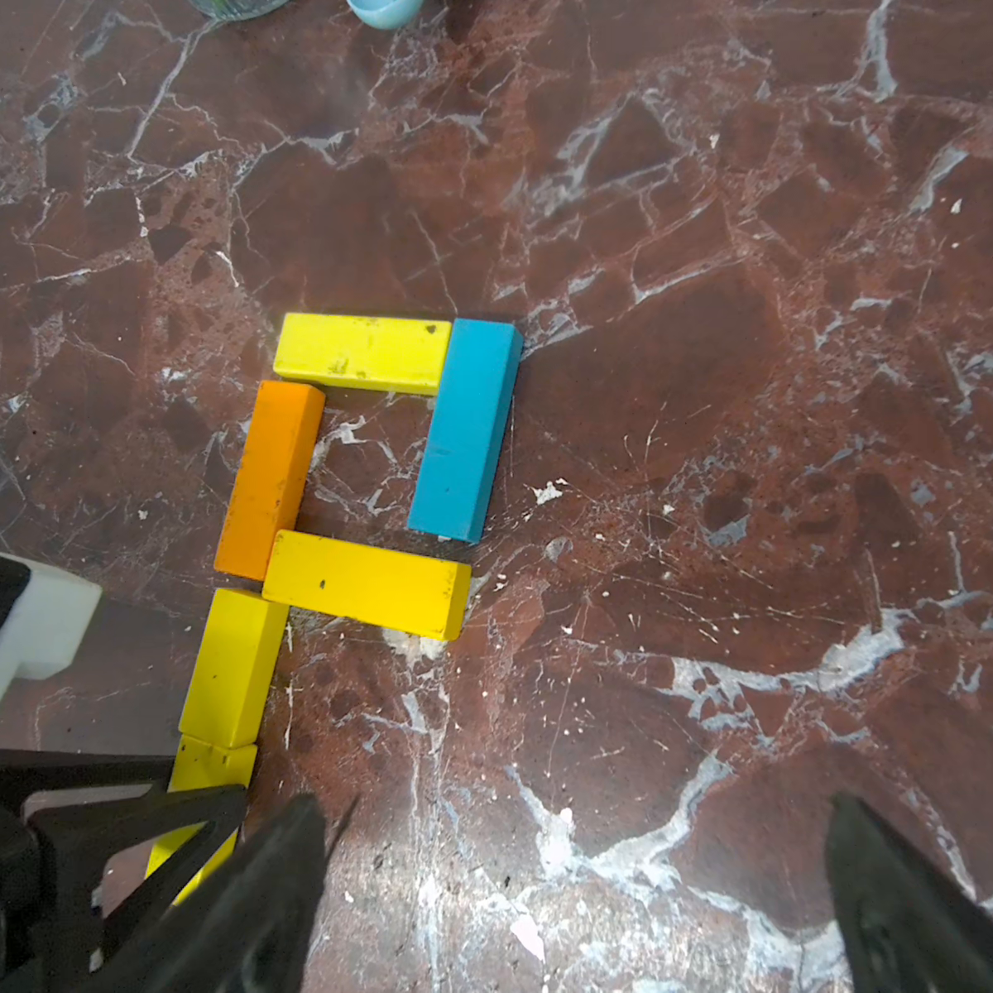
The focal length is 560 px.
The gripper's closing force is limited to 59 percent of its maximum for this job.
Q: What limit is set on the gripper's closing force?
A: 59 percent of maximum
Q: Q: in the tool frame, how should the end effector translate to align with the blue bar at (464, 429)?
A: 4.7 cm left / 0.5 cm up.
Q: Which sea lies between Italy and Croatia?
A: The Adriatic Sea lies between Italy and Croatia.
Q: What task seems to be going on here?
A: Coloured blocks are being arranged into a shape like the letter P on a stone surface.
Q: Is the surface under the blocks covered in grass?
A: No, it is a reddish-brown stone surface with pale veins.
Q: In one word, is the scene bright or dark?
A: Bright
